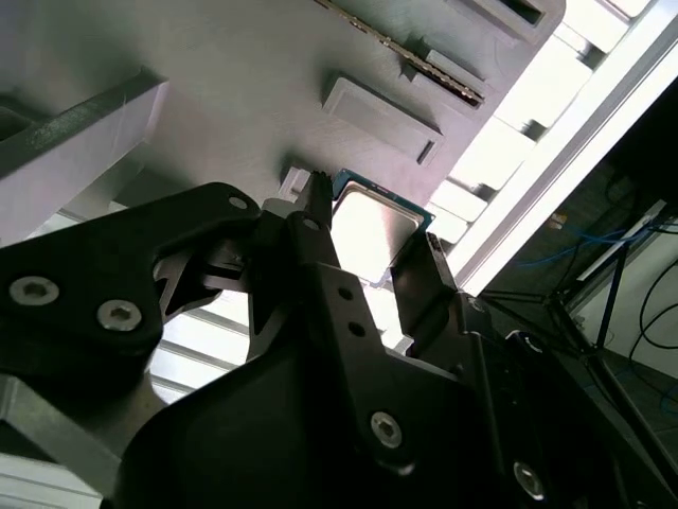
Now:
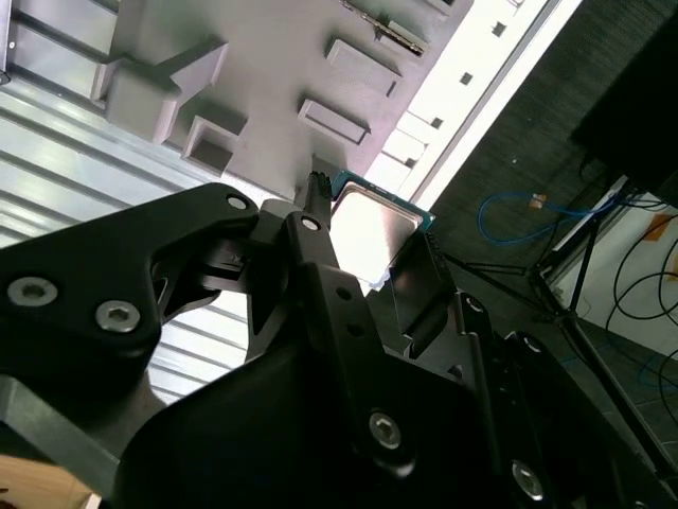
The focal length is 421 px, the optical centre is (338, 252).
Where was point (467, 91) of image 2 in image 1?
[537, 151]
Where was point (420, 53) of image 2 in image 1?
[476, 102]
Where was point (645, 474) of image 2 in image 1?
on the gripper
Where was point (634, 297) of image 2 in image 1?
[661, 325]
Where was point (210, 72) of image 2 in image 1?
[136, 130]
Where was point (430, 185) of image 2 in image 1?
[472, 275]
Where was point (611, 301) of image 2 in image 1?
[637, 330]
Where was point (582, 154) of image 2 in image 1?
[609, 172]
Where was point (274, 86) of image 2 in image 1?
[244, 145]
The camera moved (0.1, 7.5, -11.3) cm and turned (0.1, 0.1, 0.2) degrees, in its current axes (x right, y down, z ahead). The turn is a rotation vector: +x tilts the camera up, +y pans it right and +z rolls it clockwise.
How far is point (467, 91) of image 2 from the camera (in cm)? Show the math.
Match in image 1: (537, 151)
Lens distortion: small
With the camera's turn undone = (537, 151) rotated by (-0.1, -0.1, -0.2) degrees = (536, 151)
Shift in x = 536 − 467 = 69 px
Pixels from centre = 536 − 338 = 198 px
Depth = (focal length × move right − pixels from centre × move ahead) / shift = (421 × 0.1 − 198 × (-11.3)) / 69 = (42.1 − (-2237.4)) / 69 = 2279.5 / 69 = 33.0 cm
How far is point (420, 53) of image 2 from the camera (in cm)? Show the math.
Match in image 1: (476, 102)
Lens distortion: small
With the camera's turn undone = (476, 102) rotated by (-0.1, -0.1, -0.2) degrees = (475, 102)
Shift in x = 475 − 420 = 55 px
Pixels from centre = 475 − 338 = 137 px
Depth = (focal length × move right − pixels from centre × move ahead) / shift = (421 × 0.1 − 137 × (-11.3)) / 55 = (42.1 − (-1548.1)) / 55 = 1590.2 / 55 = 28.9 cm
